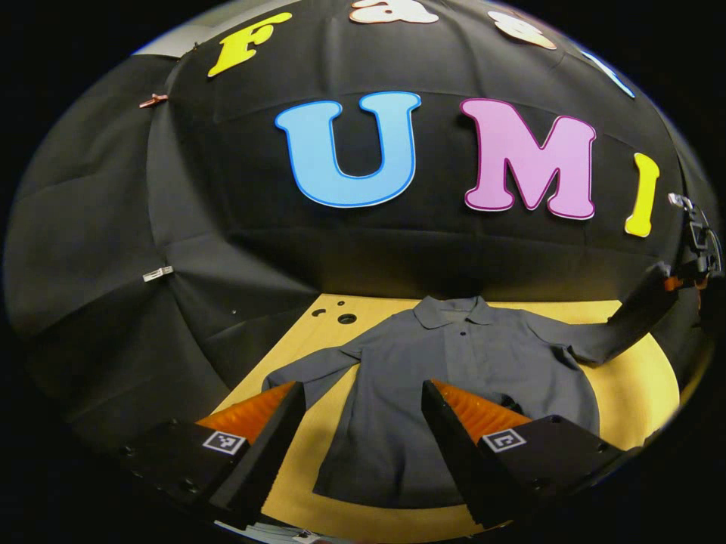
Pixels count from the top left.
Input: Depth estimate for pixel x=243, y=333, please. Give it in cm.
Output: I'd estimate 75.3cm.
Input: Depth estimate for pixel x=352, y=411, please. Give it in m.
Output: Pixel x=352, y=411 sits about 0.339m away.
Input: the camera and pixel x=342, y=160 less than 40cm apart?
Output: No.
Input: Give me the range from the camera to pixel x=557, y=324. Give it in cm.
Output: About 46.3cm from the camera.
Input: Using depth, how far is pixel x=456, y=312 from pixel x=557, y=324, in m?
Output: Estimated: 0.293m.
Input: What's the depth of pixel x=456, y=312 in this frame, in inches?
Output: Close to 23.8in.
